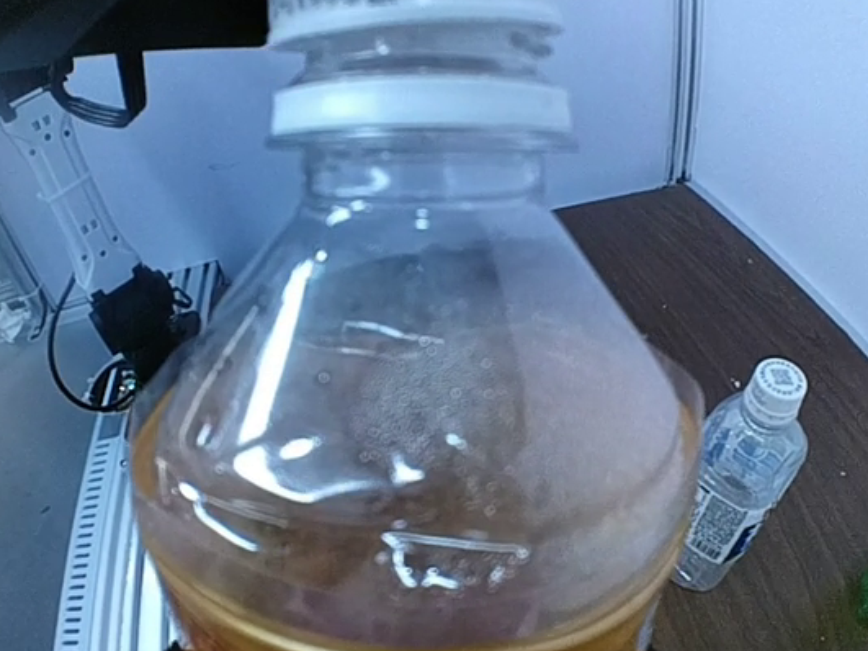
[request] What side-to-side motion aligns the claw with the white cap near x=774, y=395?
(A) left 17.8 cm
(B) right 17.8 cm
[reply] B
[request] Tell me how far the end effector's fingertips are from the bottle near x=756, y=444.
(A) 23.5 cm
(B) 12.1 cm
[reply] A
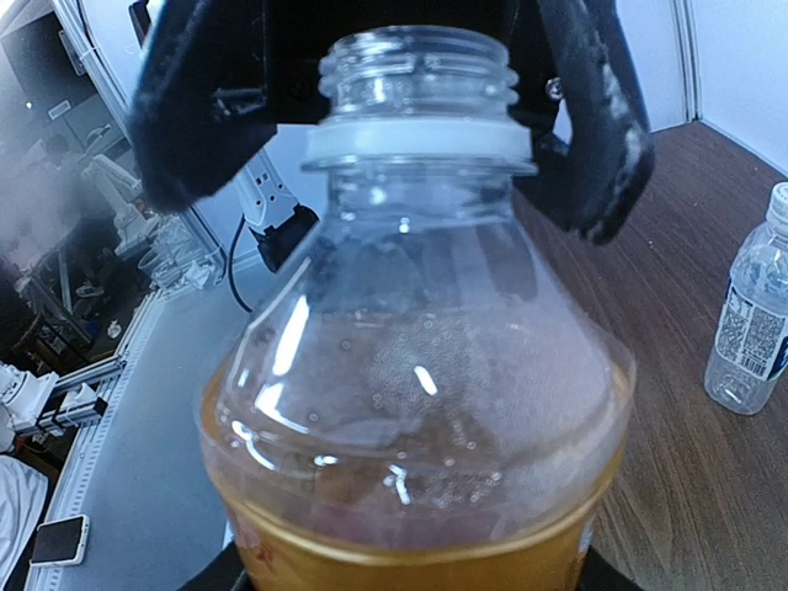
[request] What side-to-side motion aligns the claw with the bottle near x=747, y=360?
(A) right 25.0 cm
(B) left 25.0 cm
[reply] A
